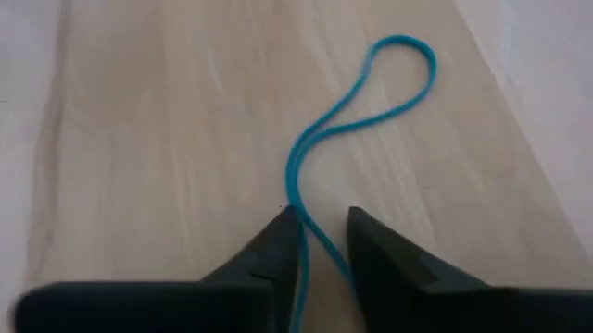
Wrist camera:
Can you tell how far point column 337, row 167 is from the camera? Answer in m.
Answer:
~0.100 meters
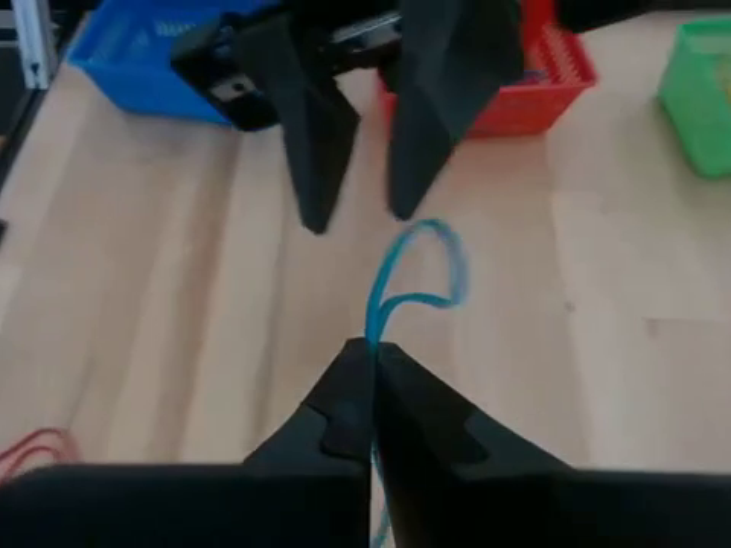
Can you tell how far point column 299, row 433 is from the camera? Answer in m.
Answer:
~0.065 meters
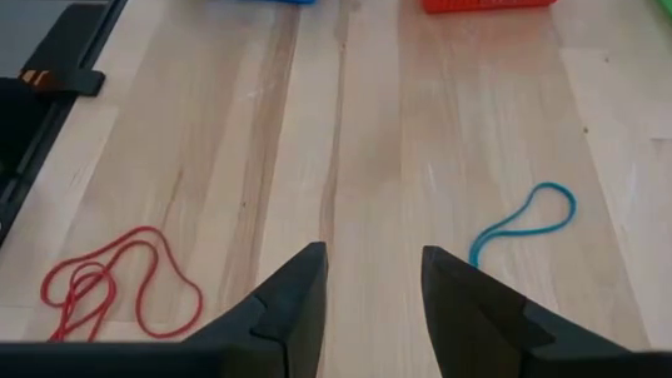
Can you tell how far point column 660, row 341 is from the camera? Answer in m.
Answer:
~0.231 meters
